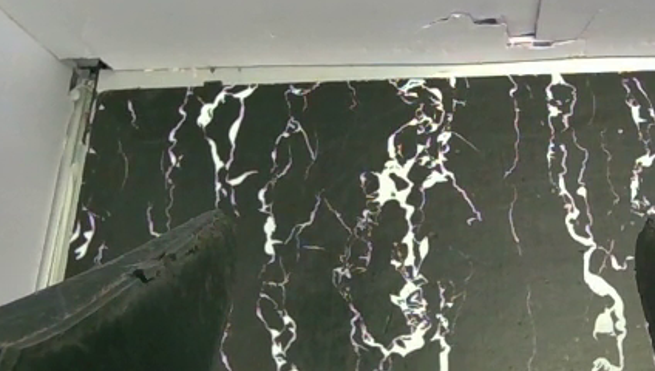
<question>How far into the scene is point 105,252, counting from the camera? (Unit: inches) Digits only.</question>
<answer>21.1</answer>
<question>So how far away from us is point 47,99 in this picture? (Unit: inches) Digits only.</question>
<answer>23.0</answer>
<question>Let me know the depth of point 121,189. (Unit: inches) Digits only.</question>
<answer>21.7</answer>
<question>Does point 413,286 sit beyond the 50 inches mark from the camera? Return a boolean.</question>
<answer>False</answer>
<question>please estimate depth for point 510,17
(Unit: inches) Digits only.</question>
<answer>19.6</answer>
